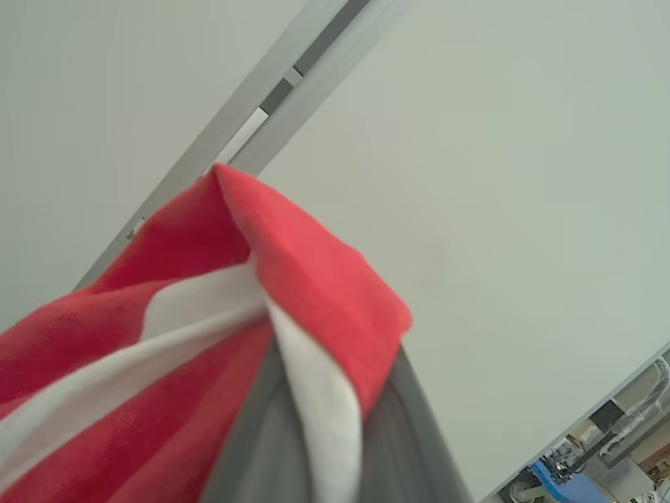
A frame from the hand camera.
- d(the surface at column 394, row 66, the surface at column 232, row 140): 221 millimeters
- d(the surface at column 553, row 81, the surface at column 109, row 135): 582 millimeters
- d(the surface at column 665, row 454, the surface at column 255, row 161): 4856 millimeters
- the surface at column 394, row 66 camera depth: 575 millimeters
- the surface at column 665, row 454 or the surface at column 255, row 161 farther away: the surface at column 665, row 454
